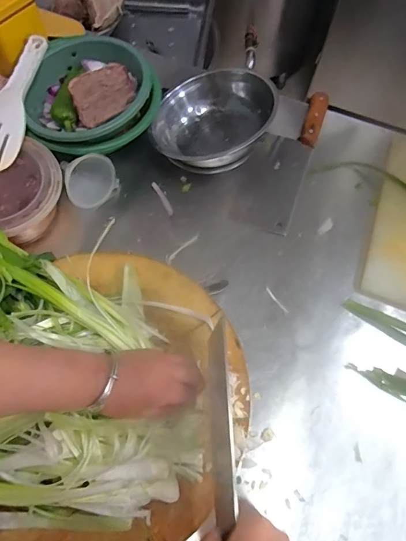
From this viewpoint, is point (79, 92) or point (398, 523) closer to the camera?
point (398, 523)

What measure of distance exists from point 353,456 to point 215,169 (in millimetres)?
450

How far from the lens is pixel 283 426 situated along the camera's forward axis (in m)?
0.520

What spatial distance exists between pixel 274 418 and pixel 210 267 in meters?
0.234

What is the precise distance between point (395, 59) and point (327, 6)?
1.298ft

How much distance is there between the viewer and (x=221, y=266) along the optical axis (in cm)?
61.8

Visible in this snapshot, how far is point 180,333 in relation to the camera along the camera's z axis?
1.660ft

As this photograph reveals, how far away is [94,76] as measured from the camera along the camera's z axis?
1.891ft

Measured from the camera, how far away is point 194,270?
0.615 metres

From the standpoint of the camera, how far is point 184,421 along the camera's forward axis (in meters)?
0.447

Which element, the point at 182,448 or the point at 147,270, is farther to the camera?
the point at 147,270

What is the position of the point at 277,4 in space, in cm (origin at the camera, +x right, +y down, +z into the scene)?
(27.6, -98.3, 147.8)

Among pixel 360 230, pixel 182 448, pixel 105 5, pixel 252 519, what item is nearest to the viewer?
pixel 252 519

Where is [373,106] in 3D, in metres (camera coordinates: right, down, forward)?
(0.771, -0.740, 1.811)

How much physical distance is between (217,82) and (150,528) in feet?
2.080

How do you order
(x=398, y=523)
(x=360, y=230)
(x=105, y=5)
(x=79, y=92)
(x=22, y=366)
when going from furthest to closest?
1. (x=105, y=5)
2. (x=360, y=230)
3. (x=79, y=92)
4. (x=398, y=523)
5. (x=22, y=366)

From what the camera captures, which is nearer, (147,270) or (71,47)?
(147,270)

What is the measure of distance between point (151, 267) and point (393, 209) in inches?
16.13

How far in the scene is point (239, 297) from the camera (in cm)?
59.4

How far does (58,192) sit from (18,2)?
0.991ft

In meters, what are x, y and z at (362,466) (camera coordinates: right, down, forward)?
(0.202, 0.248, 0.506)

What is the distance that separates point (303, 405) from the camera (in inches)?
20.96

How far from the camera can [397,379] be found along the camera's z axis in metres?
0.539
